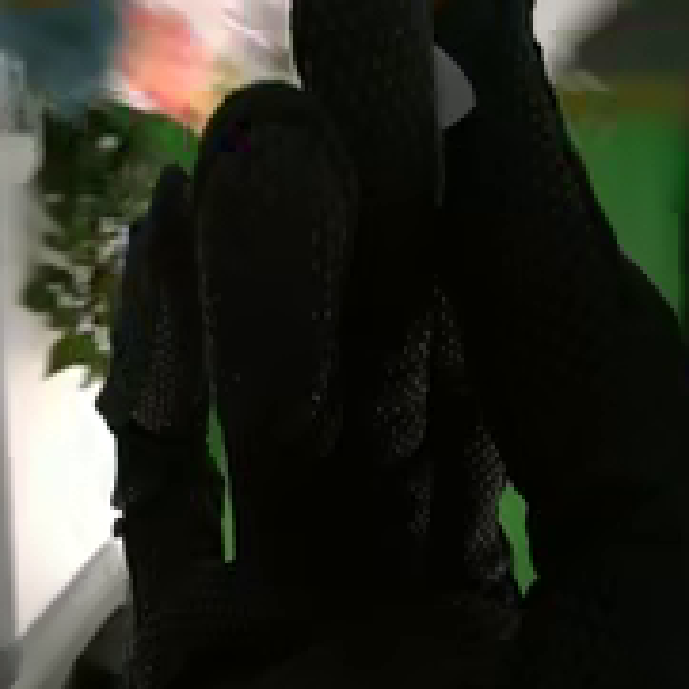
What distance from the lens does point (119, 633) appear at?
3.456 metres

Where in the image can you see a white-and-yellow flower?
(454, 89)

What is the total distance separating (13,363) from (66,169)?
73.5cm

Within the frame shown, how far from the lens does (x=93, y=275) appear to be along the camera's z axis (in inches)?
104.14

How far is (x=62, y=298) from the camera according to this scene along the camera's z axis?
2587 mm

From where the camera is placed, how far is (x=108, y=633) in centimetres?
344.2

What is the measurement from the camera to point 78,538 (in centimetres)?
313.1

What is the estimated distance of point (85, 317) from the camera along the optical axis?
266.5cm

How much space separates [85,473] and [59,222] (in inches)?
46.98

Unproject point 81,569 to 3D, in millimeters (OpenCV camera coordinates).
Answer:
(-2034, 979, 3195)

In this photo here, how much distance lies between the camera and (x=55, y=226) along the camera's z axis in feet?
8.218

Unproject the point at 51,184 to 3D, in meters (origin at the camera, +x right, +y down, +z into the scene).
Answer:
(-1.753, -0.538, 2.434)

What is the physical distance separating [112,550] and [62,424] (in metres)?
0.908

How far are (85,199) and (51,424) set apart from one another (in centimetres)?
93.2

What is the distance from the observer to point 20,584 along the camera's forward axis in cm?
265.5
